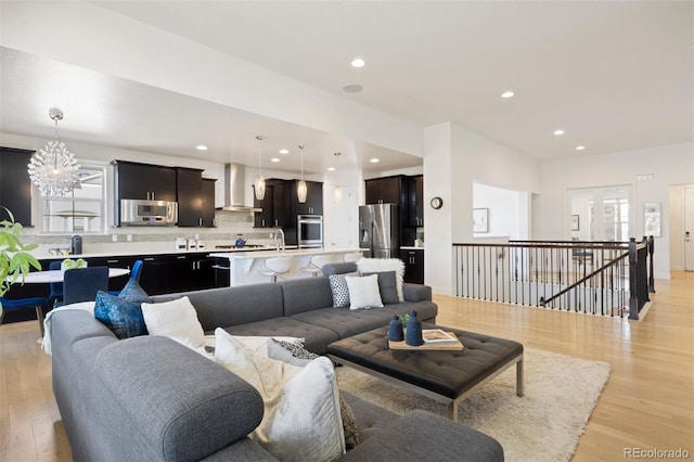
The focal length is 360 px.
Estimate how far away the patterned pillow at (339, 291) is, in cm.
375.8
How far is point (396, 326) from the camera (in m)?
2.52
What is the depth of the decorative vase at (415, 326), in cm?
242.4
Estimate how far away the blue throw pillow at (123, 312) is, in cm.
207.2
